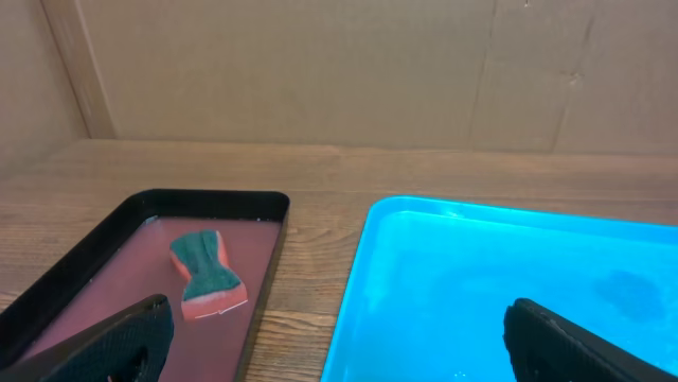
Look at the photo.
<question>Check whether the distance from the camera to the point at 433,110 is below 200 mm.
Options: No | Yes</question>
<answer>No</answer>
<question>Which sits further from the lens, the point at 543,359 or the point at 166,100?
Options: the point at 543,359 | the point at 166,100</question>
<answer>the point at 166,100</answer>
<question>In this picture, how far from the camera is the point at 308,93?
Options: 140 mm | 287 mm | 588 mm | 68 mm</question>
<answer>588 mm</answer>
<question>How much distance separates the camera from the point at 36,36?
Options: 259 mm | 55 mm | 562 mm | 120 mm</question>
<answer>562 mm</answer>
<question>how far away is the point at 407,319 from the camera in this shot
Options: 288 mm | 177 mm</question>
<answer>288 mm</answer>
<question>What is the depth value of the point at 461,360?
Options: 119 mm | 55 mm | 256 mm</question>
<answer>256 mm</answer>
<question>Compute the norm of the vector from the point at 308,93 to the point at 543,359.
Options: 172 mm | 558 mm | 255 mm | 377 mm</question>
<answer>558 mm</answer>
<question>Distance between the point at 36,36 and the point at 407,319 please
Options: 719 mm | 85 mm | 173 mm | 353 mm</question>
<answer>719 mm</answer>
